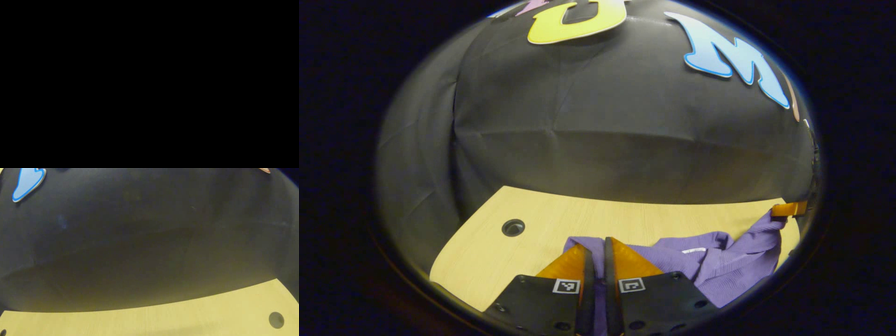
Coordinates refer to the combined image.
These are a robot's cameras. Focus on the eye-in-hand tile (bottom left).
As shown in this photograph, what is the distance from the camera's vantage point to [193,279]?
0.846 ft

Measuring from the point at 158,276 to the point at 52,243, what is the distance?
8.73 inches

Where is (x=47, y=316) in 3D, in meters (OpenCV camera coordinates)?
(-0.303, 0.201, 0.264)

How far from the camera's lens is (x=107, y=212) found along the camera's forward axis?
19.1 centimetres

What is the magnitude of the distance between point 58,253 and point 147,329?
0.25 m

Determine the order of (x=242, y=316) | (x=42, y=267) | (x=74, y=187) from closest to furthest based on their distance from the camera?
(x=74, y=187) → (x=242, y=316) → (x=42, y=267)

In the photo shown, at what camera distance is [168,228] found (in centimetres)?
20.7

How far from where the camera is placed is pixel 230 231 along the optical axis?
0.21 meters

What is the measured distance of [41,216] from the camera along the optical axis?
18.4 cm

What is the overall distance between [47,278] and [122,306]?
200 millimetres

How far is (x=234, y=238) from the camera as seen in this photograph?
0.22m

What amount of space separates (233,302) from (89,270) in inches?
13.04

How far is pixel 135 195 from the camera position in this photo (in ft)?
0.59

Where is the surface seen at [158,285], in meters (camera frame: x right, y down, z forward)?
(0.019, 0.075, 0.258)

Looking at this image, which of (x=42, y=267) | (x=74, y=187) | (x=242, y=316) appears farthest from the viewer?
(x=42, y=267)

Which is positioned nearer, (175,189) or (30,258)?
(175,189)

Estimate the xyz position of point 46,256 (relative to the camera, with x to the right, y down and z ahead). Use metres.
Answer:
(-0.211, -0.004, 0.217)

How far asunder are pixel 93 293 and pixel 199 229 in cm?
26.0

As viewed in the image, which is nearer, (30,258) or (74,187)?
(74,187)

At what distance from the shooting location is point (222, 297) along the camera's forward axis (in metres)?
0.27

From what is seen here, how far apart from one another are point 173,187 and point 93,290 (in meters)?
0.27

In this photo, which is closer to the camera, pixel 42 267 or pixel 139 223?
pixel 139 223

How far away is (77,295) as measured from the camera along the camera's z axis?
262 mm
